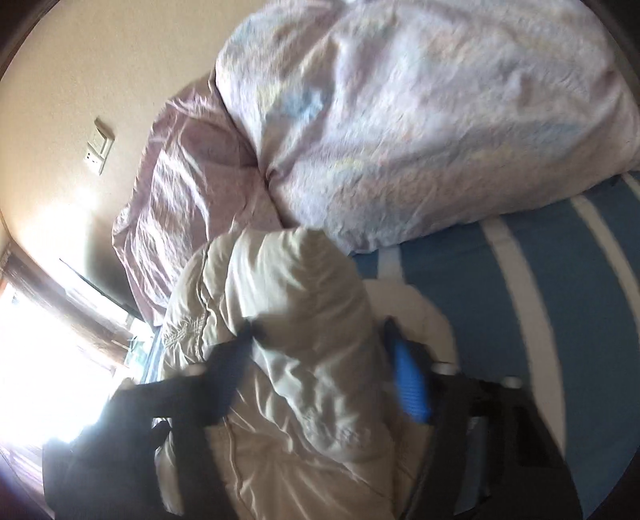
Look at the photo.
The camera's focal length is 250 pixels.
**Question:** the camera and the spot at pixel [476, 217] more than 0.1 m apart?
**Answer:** Yes.

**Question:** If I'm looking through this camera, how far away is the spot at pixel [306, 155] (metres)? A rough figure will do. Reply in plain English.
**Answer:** 0.33 m from the camera.

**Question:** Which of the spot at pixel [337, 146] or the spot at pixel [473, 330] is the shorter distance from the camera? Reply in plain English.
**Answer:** The spot at pixel [473, 330], by the look of it.

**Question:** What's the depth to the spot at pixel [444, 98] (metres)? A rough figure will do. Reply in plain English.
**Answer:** Depth: 0.19 m.

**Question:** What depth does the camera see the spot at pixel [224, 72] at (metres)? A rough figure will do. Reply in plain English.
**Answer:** I'd say 0.29 m.

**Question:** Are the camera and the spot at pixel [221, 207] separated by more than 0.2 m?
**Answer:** Yes.

